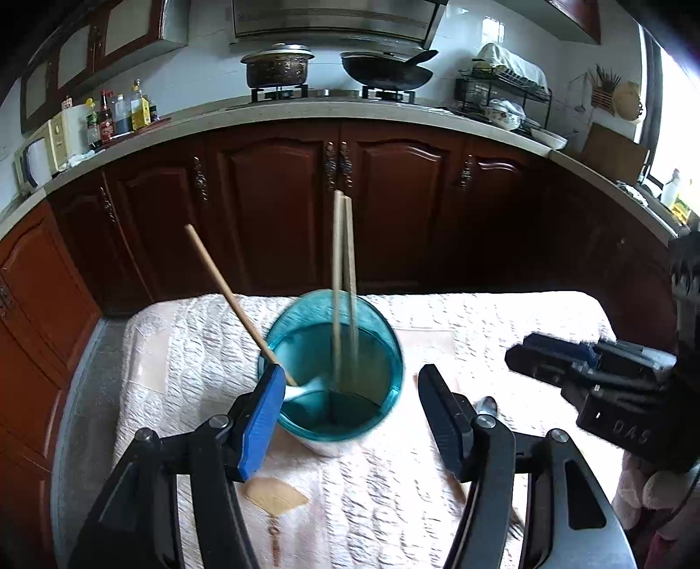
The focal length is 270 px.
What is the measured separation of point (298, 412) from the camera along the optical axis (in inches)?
8.34

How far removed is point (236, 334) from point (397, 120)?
663mm

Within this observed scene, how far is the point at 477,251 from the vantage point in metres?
0.979

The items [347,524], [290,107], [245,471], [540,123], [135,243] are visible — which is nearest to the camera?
[245,471]

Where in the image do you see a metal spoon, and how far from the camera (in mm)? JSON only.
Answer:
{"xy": [486, 404], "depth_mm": 288}

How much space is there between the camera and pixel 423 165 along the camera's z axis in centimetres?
72.3

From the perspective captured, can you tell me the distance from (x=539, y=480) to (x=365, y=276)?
0.973 m

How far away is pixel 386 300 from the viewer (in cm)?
35.4

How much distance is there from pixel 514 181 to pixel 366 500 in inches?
40.39

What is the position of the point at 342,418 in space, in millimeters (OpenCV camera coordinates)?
(-7, 108, 229)

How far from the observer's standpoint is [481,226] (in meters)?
0.899

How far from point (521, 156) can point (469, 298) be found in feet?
2.444

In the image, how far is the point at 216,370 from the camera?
296 millimetres

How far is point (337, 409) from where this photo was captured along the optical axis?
0.232 meters

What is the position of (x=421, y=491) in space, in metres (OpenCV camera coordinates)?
(0.077, 0.202, 0.225)

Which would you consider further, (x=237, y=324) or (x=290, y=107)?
(x=290, y=107)

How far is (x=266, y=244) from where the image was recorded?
33.61 inches

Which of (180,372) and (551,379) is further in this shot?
(180,372)
